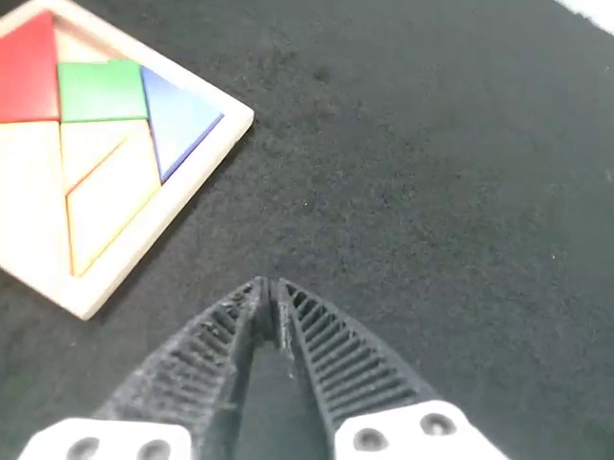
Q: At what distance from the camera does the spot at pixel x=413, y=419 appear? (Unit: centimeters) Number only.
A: 7.8
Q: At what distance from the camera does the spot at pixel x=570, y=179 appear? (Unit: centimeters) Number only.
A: 25.5
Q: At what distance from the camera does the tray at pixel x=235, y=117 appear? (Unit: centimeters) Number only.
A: 21.3
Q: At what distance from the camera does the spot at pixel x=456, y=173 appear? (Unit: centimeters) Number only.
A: 23.5
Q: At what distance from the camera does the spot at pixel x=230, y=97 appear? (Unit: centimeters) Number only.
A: 21.7
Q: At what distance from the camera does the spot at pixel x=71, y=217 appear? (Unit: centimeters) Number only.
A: 17.3
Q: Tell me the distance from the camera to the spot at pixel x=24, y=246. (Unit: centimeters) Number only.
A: 16.4
